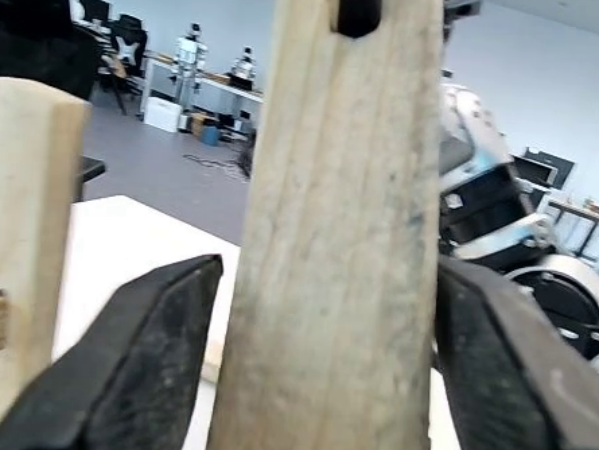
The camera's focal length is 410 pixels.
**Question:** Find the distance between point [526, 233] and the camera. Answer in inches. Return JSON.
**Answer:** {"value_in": 10.9}

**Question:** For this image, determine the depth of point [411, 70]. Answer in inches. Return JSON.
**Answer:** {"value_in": 3.6}

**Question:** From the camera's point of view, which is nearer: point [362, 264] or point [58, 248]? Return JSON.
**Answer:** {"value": "point [362, 264]"}

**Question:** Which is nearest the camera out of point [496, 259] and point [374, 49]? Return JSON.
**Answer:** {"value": "point [374, 49]"}

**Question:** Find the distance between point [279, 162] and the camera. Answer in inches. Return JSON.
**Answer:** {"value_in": 3.6}

